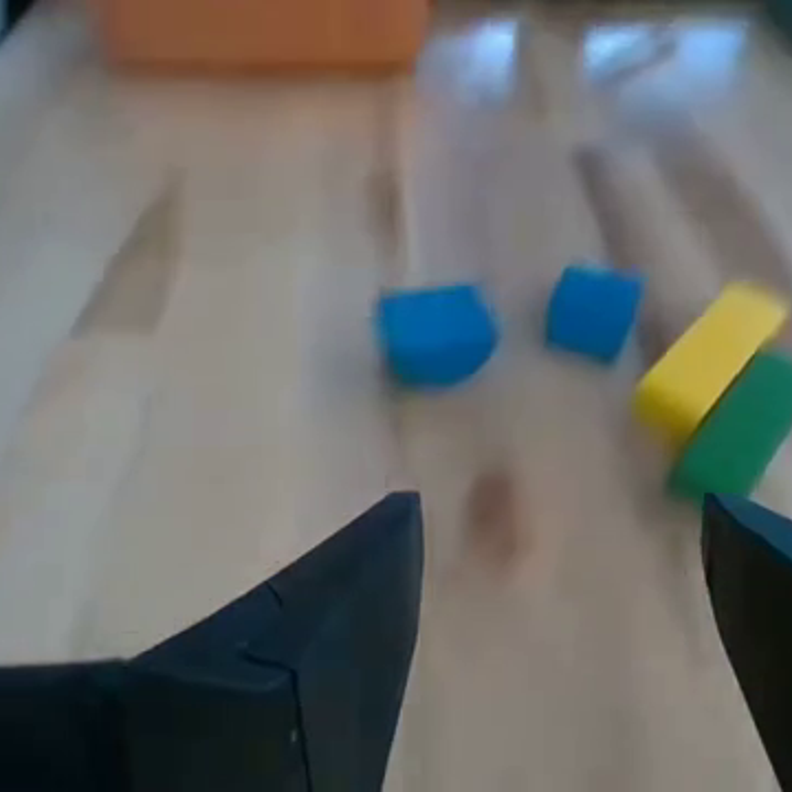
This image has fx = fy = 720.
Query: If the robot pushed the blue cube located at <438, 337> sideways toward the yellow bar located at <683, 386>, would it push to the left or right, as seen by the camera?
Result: right
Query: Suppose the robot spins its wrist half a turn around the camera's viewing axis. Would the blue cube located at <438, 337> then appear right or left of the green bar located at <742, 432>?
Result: right
